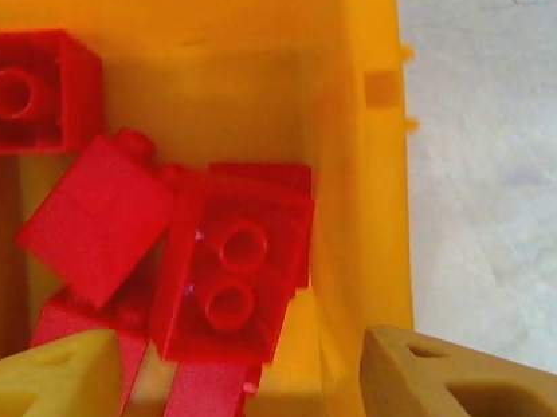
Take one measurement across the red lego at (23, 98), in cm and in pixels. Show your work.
Actual size ≈ 3.1 cm
Opposite edges: (21, 32), (26, 152)
Size in the image = √((26 - 21)² + (152 - 32)²) = 120 px
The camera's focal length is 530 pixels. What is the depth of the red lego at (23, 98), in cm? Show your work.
Distance from the camera = focal length × actual size / size in the image = 530 × 3.1 / 120 = 13.7 cm
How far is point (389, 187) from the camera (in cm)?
10.1
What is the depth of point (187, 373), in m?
0.147
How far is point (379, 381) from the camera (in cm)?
8.4
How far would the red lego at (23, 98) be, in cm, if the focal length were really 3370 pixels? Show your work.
Distance from the camera = focal length × actual size / size in the image = 3370 × 3.1 / 120 = 87.1 cm
